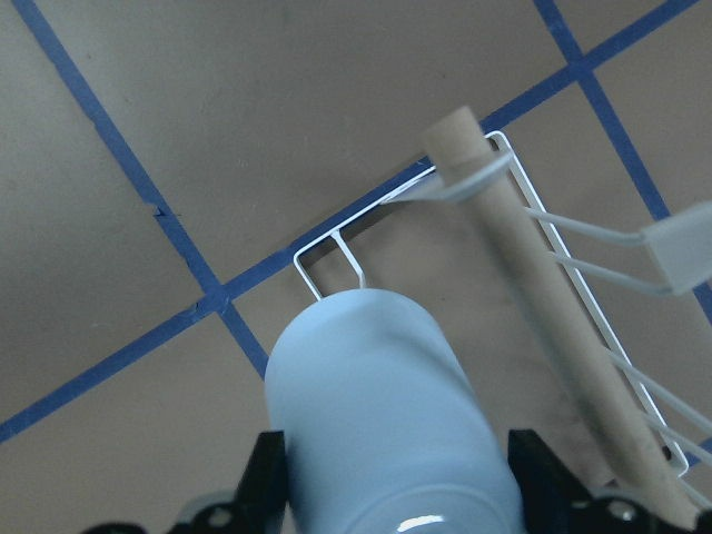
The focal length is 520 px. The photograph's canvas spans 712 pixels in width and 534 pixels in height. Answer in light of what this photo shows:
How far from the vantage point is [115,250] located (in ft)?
0.930

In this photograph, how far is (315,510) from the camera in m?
0.122

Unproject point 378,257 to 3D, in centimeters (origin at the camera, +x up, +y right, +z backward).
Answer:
(0.6, 1.2, -28.9)

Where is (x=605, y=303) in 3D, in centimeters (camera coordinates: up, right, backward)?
(-2.0, 14.3, -29.7)

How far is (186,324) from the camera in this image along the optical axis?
0.289 m

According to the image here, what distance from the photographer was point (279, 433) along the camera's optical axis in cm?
15.2

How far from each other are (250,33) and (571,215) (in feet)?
0.662

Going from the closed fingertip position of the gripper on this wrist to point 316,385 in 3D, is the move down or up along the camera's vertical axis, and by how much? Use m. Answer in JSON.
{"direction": "up", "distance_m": 0.025}

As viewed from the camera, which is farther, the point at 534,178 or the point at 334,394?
the point at 534,178

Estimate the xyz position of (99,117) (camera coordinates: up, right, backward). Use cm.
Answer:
(8.1, -13.8, -27.6)

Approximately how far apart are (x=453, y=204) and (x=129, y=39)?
19.4 cm

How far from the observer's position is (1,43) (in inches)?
10.64

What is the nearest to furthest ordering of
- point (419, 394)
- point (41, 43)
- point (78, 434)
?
point (419, 394)
point (41, 43)
point (78, 434)

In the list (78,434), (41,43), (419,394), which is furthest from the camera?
(78,434)

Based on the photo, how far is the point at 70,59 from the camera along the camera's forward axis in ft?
0.894

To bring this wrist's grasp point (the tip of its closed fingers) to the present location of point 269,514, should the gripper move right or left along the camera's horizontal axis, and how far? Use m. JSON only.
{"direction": "left", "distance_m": 0.033}

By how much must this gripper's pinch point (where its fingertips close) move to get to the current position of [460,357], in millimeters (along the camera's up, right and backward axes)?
(6, 47, -138)

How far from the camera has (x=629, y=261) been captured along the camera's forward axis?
0.295 metres

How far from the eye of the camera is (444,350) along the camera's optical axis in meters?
0.155

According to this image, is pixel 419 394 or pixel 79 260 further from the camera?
pixel 79 260

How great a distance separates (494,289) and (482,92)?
0.109 metres

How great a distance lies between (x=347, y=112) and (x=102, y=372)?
0.651ft

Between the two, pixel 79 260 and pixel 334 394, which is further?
pixel 79 260

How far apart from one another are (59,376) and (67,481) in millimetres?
62

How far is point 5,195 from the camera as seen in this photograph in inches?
10.95

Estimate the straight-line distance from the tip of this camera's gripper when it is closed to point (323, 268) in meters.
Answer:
0.144

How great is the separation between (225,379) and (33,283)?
0.385ft
